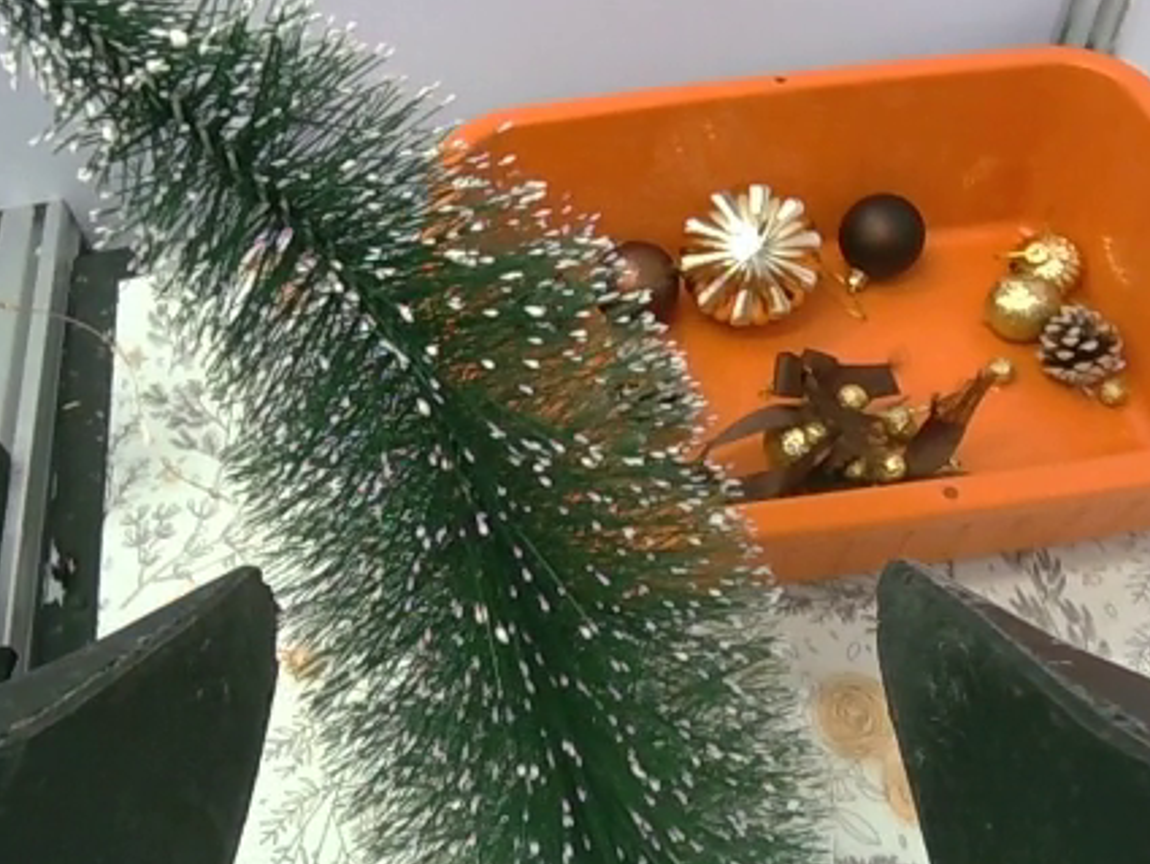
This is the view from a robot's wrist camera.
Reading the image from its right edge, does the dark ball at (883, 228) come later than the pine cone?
yes
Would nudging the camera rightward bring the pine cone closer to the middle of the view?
yes
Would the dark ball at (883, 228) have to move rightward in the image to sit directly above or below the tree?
no
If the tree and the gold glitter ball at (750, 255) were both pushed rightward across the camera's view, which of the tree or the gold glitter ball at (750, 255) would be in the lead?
the gold glitter ball
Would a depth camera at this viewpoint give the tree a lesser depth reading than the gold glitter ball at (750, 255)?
yes
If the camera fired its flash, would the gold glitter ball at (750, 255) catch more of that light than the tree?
no
